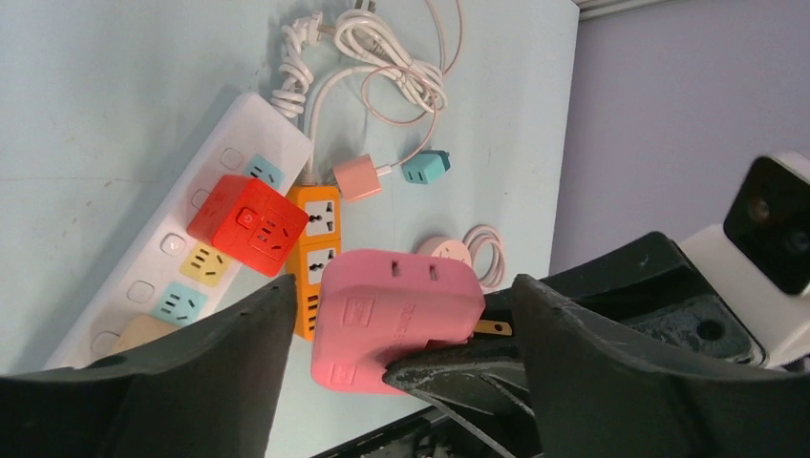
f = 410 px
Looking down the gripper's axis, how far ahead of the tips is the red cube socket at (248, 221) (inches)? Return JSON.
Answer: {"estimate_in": 4.6}
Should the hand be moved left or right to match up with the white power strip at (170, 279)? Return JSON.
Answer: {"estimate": "left"}
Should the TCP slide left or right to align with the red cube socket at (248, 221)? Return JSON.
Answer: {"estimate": "left"}
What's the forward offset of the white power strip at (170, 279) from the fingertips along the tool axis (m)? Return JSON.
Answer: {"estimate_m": 0.098}
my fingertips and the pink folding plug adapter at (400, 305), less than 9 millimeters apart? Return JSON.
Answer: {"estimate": false}
